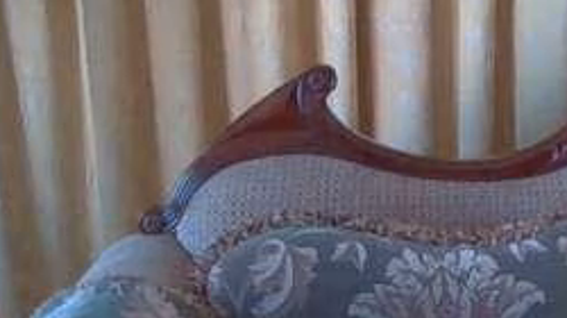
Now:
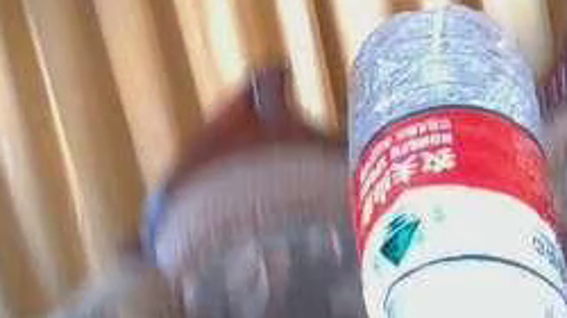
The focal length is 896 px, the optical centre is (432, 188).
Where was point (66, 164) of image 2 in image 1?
[87, 123]
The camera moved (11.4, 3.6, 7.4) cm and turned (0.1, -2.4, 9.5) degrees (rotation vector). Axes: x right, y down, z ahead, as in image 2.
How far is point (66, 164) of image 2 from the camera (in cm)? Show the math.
Match in image 1: (87, 123)
Lens distortion: small
Without the rotation = (87, 123) rotated by (-0.1, 2.4, -9.5) degrees = (124, 179)
Disparity in x = 124 − 66 = 58 px
Pixels from centre = 124 − 432 = -308 px
Depth = (focal length × move right − pixels from centre × move ahead) / disparity = (896 × 11.4 − (-308) × 7.4) / 58 = (10214.4 − (-2279.2)) / 58 = 12493.6 / 58 = 215.4 cm
